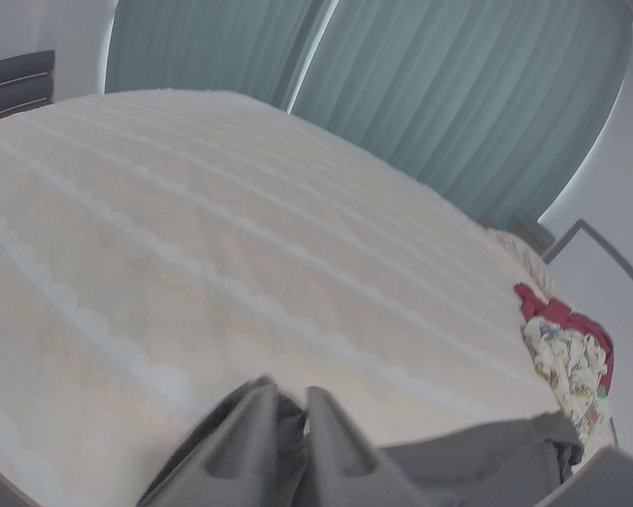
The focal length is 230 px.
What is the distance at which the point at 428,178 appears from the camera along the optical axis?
1.319 metres

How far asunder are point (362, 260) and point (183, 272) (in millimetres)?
187

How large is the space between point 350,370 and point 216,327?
96mm

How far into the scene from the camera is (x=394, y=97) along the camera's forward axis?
1.108 meters

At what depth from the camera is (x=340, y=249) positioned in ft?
0.848

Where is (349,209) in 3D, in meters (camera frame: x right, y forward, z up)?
(0.052, 0.360, 0.070)

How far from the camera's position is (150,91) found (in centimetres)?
51.2

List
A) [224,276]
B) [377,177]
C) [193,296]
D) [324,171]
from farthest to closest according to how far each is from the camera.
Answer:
[377,177] → [324,171] → [224,276] → [193,296]

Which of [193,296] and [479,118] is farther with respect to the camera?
[479,118]

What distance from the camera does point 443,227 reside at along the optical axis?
0.587 m

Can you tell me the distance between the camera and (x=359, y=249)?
0.278 meters

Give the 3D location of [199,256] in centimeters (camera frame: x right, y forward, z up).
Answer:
(-8.9, 16.2, -0.1)

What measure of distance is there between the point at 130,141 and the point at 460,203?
64.49 inches

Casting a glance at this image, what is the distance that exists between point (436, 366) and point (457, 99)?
4.739 feet

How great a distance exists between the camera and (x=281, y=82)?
1144mm

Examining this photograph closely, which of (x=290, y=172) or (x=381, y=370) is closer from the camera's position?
(x=381, y=370)

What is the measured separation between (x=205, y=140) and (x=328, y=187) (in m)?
0.226

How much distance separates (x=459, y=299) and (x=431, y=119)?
4.059ft

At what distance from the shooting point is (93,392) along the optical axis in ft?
0.218

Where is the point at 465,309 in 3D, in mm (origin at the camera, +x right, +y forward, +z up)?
(218, 299, -77)

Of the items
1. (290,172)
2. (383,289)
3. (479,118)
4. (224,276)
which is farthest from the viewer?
(479,118)

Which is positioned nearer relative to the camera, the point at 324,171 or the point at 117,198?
the point at 117,198

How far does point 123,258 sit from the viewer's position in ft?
0.417
